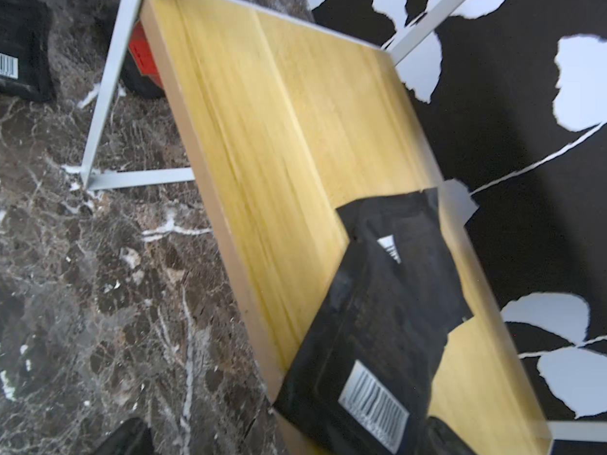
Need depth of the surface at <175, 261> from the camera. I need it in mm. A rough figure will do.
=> 266mm
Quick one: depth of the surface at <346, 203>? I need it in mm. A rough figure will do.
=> 167mm
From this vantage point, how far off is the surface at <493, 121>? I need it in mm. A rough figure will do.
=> 430mm
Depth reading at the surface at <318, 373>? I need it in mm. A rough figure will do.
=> 115mm
